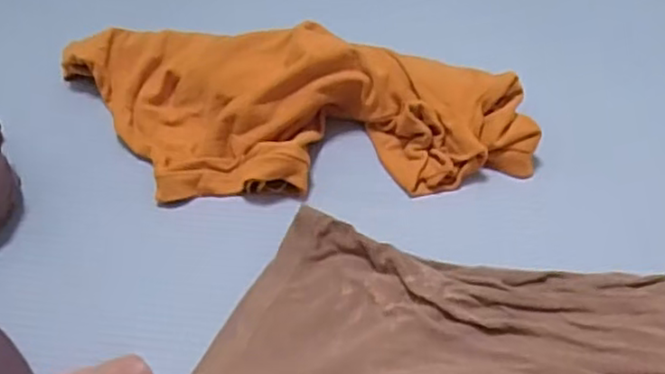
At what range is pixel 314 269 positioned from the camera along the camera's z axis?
0.456 meters

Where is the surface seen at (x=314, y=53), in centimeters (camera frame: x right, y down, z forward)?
(-1.4, -10.7, 53.5)

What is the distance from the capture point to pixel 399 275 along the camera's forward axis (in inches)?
17.29

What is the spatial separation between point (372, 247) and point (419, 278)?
3.9 centimetres

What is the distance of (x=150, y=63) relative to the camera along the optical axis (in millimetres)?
616

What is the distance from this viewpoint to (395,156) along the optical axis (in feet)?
1.743

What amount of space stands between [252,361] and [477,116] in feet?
0.826

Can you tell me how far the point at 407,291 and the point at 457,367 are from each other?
0.062m

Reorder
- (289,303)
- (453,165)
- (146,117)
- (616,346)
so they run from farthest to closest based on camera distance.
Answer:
(146,117), (453,165), (289,303), (616,346)

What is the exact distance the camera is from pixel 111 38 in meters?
0.626

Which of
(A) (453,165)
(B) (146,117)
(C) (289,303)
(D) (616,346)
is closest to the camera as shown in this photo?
(D) (616,346)

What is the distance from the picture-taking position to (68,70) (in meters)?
0.634

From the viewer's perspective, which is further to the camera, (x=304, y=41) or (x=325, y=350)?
(x=304, y=41)

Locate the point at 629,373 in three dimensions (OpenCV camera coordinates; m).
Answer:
(0.171, 0.108, 0.385)

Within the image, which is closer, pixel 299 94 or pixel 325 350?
pixel 325 350

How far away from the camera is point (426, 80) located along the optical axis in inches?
21.10

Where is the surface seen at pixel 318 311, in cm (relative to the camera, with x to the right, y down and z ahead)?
(-0.9, 8.1, 43.7)

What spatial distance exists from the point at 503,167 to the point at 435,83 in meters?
0.086

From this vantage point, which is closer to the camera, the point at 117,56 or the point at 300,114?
the point at 300,114

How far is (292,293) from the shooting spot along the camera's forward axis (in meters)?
0.446

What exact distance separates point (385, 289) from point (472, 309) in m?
0.058

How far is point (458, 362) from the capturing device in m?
0.398

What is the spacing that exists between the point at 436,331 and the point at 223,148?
236 mm
